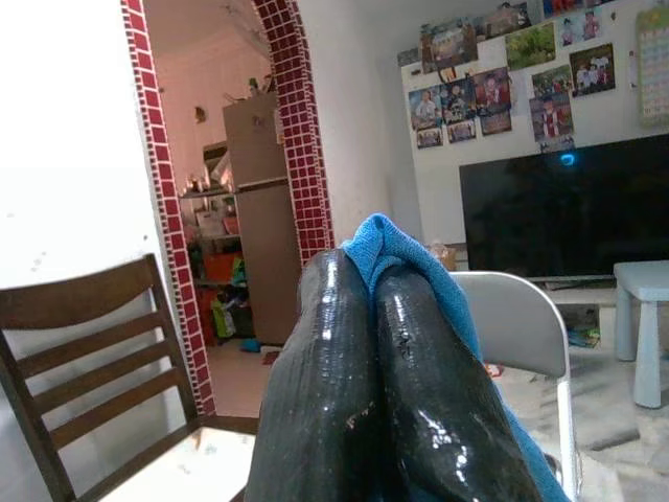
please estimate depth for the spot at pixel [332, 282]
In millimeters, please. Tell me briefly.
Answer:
The estimated depth of the spot at pixel [332, 282] from the camera is 78 mm.
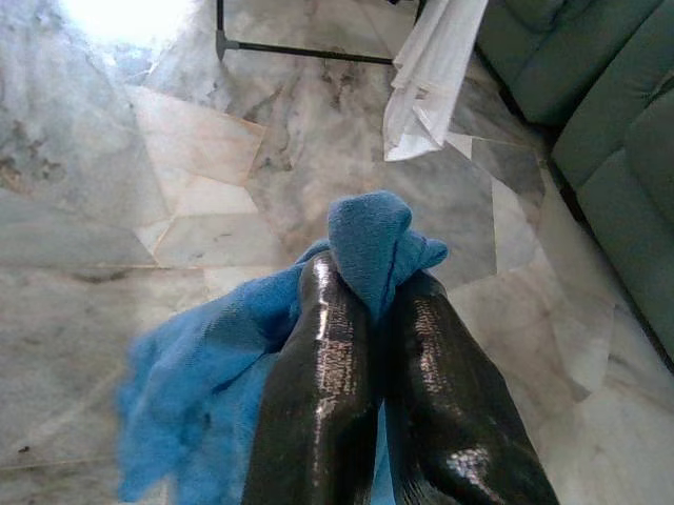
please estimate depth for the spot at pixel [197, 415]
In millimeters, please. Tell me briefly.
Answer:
The estimated depth of the spot at pixel [197, 415] from the camera is 125 mm.
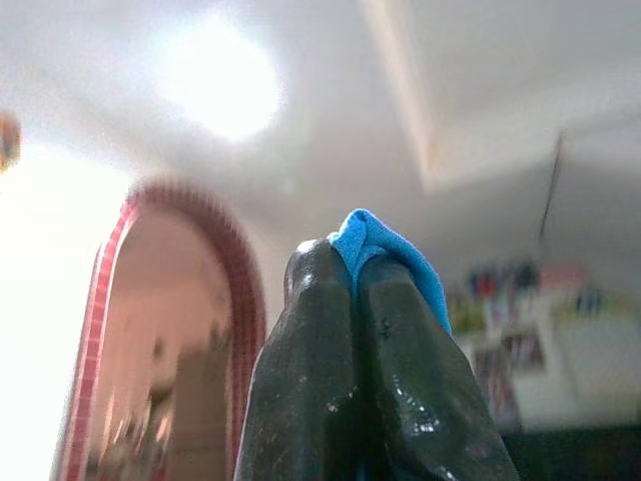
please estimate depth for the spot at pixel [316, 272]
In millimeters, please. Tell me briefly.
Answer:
The estimated depth of the spot at pixel [316, 272] from the camera is 77 mm.
